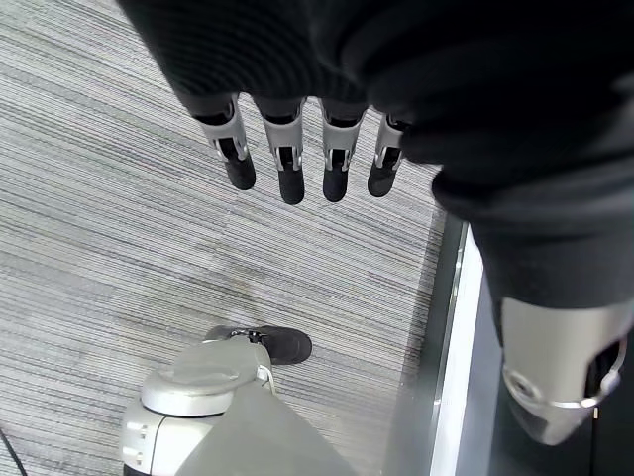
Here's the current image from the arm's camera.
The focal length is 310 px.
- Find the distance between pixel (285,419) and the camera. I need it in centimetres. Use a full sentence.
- The range from the camera to pixel (285,419) is 15.6 cm.
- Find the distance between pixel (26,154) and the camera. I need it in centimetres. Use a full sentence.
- The range from the camera to pixel (26,154) is 47.4 cm.
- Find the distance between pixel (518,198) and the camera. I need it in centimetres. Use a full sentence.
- The range from the camera to pixel (518,198) is 5.3 cm.
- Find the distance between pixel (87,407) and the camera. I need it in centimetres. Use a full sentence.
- The range from the camera to pixel (87,407) is 45.6 cm.
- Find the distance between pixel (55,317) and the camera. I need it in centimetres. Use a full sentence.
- The range from the camera to pixel (55,317) is 46.0 cm.
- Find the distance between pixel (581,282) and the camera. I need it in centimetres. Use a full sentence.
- The range from the camera to pixel (581,282) is 5.6 cm.
